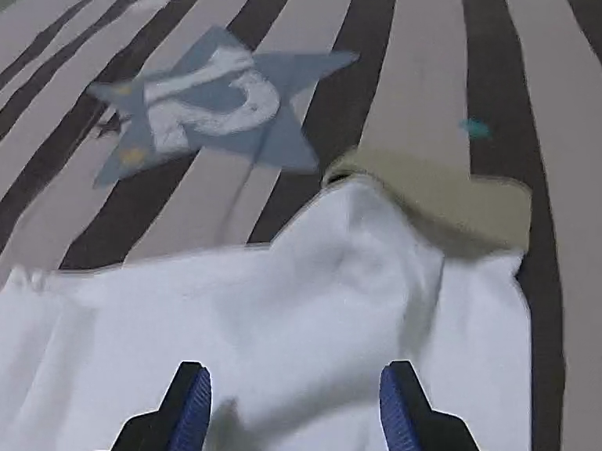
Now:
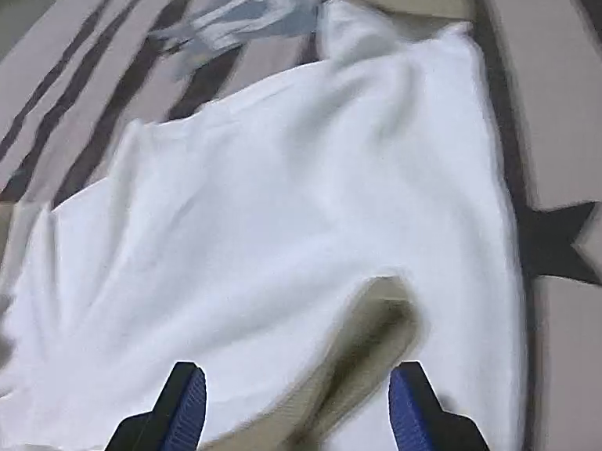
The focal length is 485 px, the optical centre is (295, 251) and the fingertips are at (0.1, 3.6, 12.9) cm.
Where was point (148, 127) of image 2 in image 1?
[35, 279]
